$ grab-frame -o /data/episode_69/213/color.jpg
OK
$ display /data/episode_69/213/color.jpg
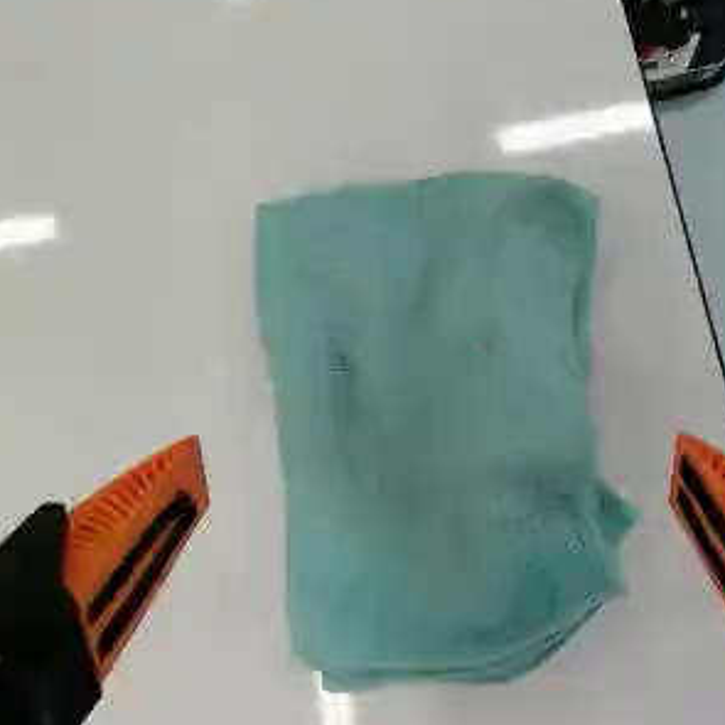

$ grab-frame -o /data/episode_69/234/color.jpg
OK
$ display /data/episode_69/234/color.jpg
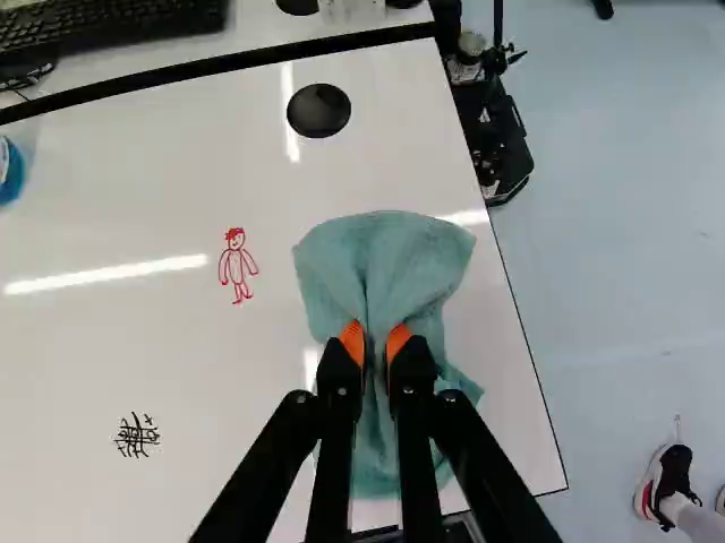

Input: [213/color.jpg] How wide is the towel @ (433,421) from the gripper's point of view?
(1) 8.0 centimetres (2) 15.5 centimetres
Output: (2)
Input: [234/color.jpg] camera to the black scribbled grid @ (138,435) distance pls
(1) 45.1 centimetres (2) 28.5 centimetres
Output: (2)
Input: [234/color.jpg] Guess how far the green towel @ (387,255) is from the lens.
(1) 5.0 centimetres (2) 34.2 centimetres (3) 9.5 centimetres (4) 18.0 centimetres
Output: (4)
